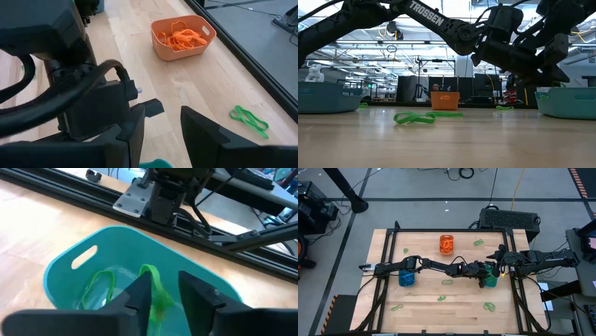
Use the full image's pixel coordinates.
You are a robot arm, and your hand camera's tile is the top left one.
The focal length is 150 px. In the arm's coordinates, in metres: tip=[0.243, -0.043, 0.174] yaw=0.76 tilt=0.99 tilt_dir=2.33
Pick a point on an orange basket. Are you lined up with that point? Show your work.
Orange basket: pixel (183, 36)
Going straight down, the gripper lands at: (155, 159)
Error right in the image ~ 0.073 m
Error up in the image ~ 0.277 m
Image right, in the arm's axes = (cos(yaw), sin(yaw)) = (cos(0.76), sin(0.76)) = (0.725, 0.689)
Image up, in the arm's axes = (-sin(yaw), cos(yaw)) = (-0.689, 0.725)
Move = error right * image right + error up * image up = 0.073 * (0.725, 0.689) + 0.277 * (-0.689, 0.725) = (-0.138, 0.251) m
Target = tip + move = (0.243, -0.043) + (-0.138, 0.251) = (0.105, 0.208) m
Length of the move = sqrt((-0.138)**2 + 0.251**2) = 0.286 m
Lined up (within 0.02 m)? 0.286 >= 0.02, so no
